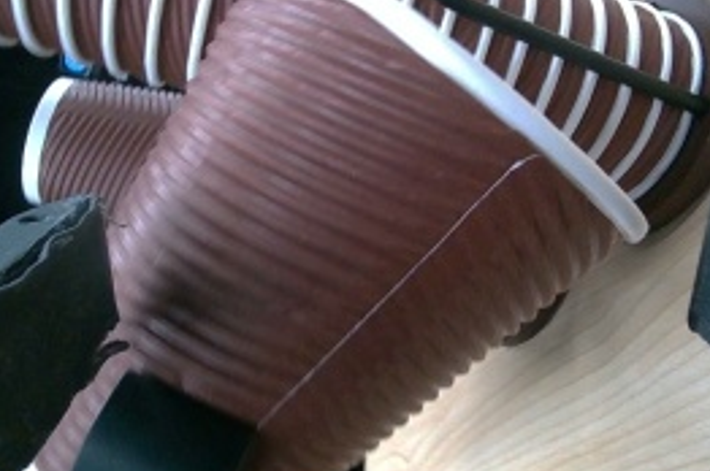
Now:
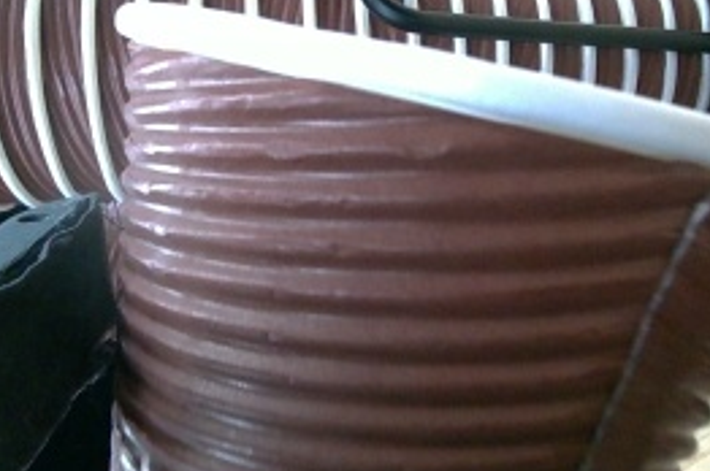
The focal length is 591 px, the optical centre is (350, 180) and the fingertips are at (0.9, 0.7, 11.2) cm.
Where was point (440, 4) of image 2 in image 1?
out of view
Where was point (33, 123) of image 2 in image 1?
out of view
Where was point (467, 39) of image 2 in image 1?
[495, 31]
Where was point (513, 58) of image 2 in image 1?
[527, 60]
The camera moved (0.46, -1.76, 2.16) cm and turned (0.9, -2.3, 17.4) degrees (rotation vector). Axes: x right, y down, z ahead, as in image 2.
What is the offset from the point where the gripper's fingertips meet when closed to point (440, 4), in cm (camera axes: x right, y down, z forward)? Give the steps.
In image 1: out of view, so can't triangulate
Depth by eye ≈ 17.2 cm
Right of the camera = (x - centre x) · depth / focal length = (440 - 350) · 17.2 / 591 = 2.6 cm
Down from the camera = (y - centre y) · depth / focal length = (4 - 180) · 17.2 / 591 = -5.1 cm
Offset = (right, down, depth) - fingertips = (2.6, -5.1, 17.2) - (0.9, 0.7, 11.2) = (1.7, -5.8, 6.0) cm
Between the fingers? no
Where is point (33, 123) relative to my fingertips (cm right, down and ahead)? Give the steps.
In image 1: out of view, so can't triangulate
Depth by eye ≈ 15.9 cm
Right of the camera = (x - centre x) · depth / focal length = (33 - 350) · 15.9 / 591 = -8.5 cm
Down from the camera = (y - centre y) · depth / focal length = (123 - 180) · 15.9 / 591 = -1.5 cm
Offset = (right, down, depth) - fingertips = (-8.5, -1.5, 15.9) - (0.9, 0.7, 11.2) = (-9.4, -2.2, 4.7) cm
Between the fingers? no
